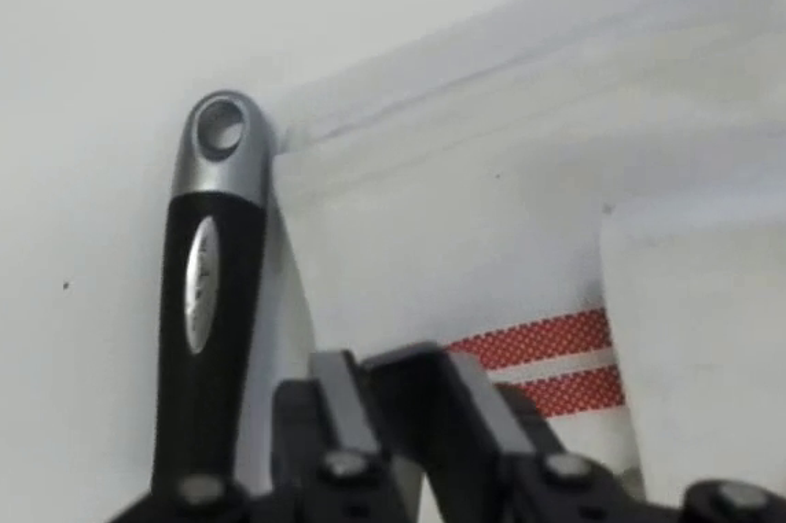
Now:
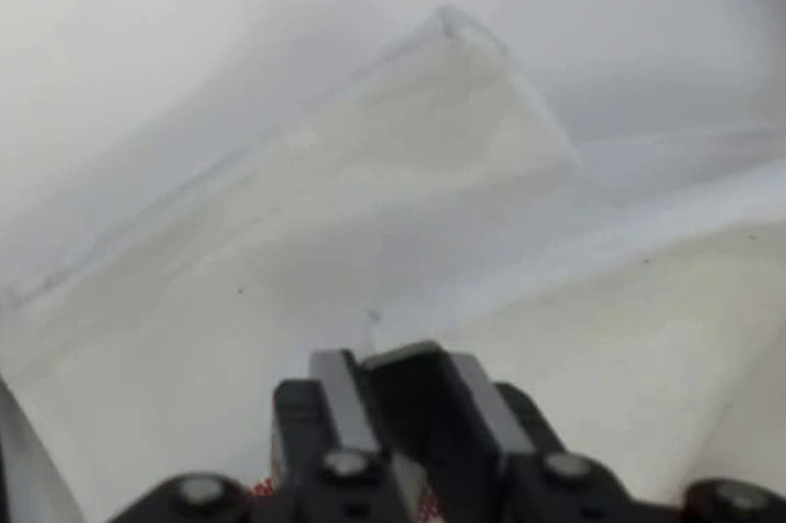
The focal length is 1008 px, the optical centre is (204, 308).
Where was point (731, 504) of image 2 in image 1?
on the gripper
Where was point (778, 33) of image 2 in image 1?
out of view
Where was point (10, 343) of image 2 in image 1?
[290, 177]
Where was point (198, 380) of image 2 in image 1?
[440, 241]
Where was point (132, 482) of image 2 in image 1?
[361, 312]
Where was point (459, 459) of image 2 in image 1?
on the gripper
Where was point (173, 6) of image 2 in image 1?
out of view
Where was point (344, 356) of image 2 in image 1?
on the gripper
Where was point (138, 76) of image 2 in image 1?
out of view
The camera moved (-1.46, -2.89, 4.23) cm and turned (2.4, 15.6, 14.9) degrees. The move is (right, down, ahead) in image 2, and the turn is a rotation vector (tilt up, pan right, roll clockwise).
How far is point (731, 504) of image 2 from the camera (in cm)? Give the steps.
Match in image 1: it moves with the camera, so can't triangulate
Depth by eye ≈ 12.0 cm
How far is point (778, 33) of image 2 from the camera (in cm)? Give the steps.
Match in image 1: out of view, so can't triangulate
Depth by eye ≈ 25.7 cm
